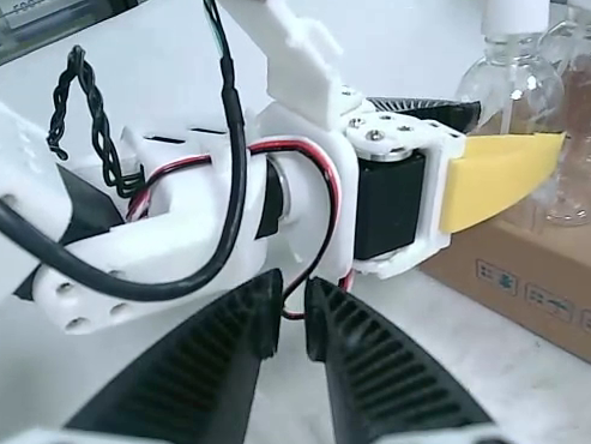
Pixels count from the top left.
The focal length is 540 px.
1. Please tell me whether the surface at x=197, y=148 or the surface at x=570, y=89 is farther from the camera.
surface at x=570, y=89
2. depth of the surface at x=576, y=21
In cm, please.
22.4
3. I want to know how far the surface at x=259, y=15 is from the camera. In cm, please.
13.7
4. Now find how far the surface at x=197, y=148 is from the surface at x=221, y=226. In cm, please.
2.7
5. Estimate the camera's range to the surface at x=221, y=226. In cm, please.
14.3
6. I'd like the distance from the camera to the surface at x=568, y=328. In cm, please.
21.9
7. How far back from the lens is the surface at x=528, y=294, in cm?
22.6
